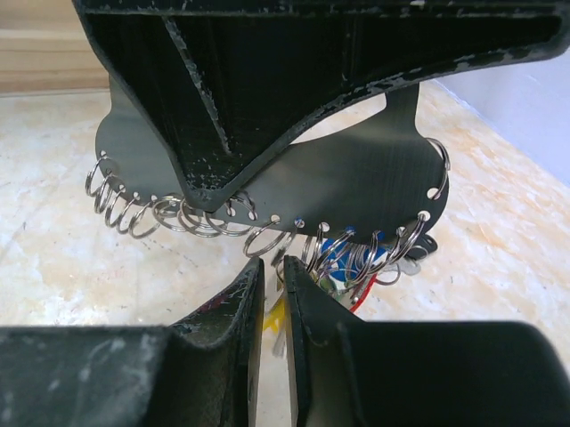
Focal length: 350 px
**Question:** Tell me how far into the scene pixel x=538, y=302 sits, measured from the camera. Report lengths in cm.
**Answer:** 32 centimeters

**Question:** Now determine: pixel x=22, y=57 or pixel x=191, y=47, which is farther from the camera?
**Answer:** pixel x=22, y=57

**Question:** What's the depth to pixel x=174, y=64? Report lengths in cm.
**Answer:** 9 centimeters

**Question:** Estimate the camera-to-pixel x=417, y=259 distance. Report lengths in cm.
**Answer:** 31 centimeters

